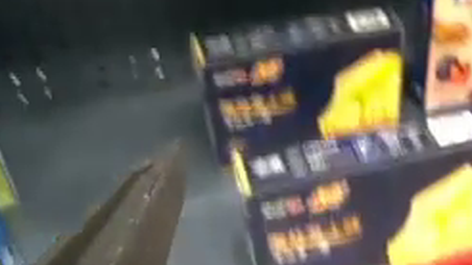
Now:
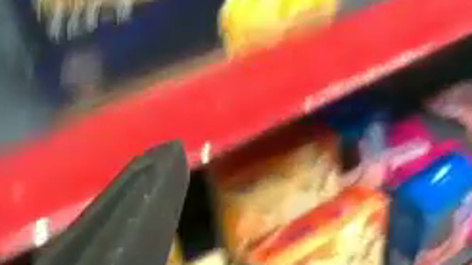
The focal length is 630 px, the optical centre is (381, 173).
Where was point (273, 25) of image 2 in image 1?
[428, 253]
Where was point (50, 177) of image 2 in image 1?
out of view
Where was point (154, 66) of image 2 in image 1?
out of view
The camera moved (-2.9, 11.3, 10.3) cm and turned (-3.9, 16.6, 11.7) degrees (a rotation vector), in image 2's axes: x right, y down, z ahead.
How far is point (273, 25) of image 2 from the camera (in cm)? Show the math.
In image 1: (428, 253)
Lens distortion: small
Without the rotation = (428, 253) rotated by (3.9, -16.6, -11.7) degrees = (256, 218)
Parallax in y = 218 - 25 = 193 px
Pixels from centre = 218 - 173 = 45 px
Depth = (focal length * move down - pixels from centre * move ahead) / parallax = (630 * 11.3 - 45 * 10.3) / 193 = (7119 - 463.5) / 193 = 6655.5 / 193 = 34.5 cm
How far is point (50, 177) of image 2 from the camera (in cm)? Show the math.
In image 1: out of view, so can't triangulate
Depth: about 29.6 cm
